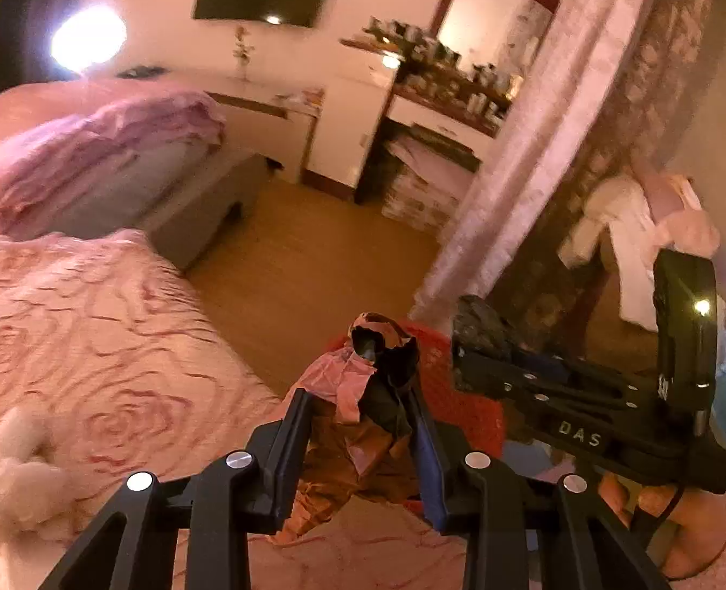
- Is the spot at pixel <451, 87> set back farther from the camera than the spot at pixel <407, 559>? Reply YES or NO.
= YES
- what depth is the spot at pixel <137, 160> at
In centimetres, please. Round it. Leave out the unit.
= 69
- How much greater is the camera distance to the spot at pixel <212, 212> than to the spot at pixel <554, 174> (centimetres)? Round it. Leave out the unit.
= 45
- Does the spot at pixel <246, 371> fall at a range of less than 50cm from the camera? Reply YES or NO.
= YES
